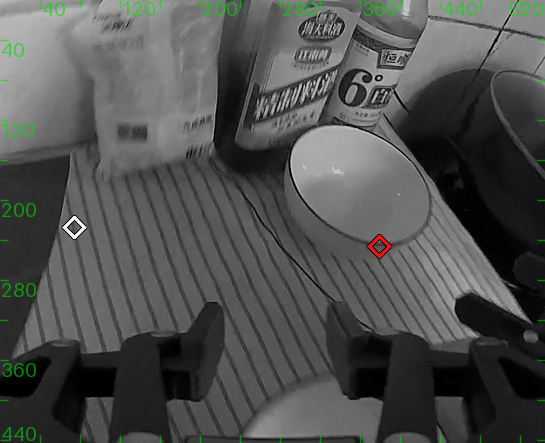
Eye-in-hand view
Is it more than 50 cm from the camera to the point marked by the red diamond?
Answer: No.
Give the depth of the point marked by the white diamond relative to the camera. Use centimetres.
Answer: 31.6 cm.
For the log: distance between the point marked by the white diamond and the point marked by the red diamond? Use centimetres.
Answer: 22.1 cm.
